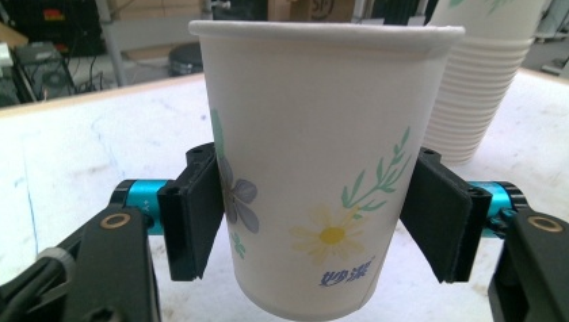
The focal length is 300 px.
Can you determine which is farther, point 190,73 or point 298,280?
point 190,73

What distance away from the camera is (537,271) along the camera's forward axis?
0.052 meters

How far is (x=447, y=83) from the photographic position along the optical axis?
21.9cm

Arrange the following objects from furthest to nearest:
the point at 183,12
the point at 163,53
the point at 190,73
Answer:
the point at 163,53 → the point at 183,12 → the point at 190,73

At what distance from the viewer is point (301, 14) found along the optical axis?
2446 mm

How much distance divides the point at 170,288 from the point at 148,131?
165mm

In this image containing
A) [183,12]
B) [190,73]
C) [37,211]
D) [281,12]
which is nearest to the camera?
[37,211]

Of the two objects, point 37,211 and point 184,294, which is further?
point 37,211

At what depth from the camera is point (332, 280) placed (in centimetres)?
7.9

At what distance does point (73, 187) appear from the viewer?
0.660 feet

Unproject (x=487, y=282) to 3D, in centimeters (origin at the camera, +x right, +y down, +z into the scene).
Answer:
(11.2, 6.7, 16.2)

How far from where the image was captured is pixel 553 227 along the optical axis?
0.062m

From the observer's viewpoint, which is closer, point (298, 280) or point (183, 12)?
point (298, 280)

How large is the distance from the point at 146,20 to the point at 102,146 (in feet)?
5.482

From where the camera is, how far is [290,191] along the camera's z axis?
69 millimetres

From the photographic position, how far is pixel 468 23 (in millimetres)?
198

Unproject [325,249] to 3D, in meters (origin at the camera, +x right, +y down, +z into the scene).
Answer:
(0.010, 0.022, 0.074)

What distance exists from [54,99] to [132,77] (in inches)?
26.52

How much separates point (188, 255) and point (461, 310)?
14.5cm

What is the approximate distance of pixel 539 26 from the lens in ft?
13.027

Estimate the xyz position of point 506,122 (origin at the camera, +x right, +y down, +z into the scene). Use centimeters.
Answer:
(25.0, -4.3, 32.9)

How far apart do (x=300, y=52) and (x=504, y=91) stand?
23.6 centimetres
